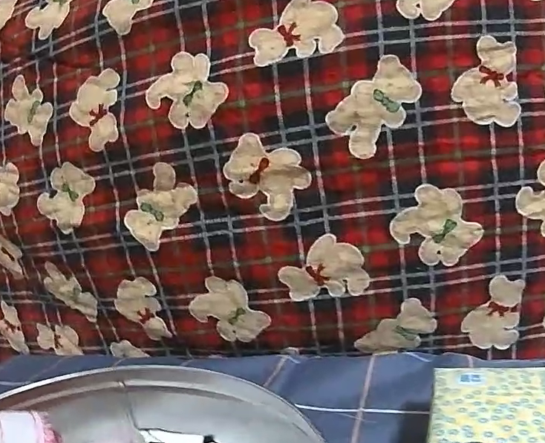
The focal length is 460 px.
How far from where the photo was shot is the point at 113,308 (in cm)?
46.1

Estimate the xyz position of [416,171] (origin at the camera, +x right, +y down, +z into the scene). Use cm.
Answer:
(11.5, -4.4, 35.7)

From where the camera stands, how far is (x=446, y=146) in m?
0.347

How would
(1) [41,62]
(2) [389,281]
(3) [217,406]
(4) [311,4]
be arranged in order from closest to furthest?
(3) [217,406] < (4) [311,4] < (2) [389,281] < (1) [41,62]

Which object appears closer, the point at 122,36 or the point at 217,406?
the point at 217,406

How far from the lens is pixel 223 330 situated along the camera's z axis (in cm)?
42.9

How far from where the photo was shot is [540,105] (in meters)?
0.324

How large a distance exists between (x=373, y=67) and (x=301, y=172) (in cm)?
10.5

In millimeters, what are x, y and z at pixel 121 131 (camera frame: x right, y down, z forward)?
(-139, -87, 403)

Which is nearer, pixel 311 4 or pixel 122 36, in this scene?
pixel 311 4

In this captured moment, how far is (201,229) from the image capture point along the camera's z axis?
0.406 m

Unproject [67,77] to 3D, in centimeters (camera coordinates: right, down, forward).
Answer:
(-20.5, -15.3, 41.4)

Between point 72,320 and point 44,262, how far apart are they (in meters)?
0.080

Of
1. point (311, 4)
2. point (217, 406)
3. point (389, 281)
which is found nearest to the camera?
point (217, 406)

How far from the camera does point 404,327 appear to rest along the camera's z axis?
0.390m

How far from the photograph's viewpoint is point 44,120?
1.396 ft

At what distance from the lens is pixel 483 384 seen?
231 mm

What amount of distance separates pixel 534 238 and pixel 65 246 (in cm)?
45.1

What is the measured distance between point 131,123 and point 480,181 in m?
0.306

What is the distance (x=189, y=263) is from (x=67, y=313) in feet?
0.631

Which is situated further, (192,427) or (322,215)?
(322,215)

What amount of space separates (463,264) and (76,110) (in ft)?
1.269

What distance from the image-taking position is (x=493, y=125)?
0.335m
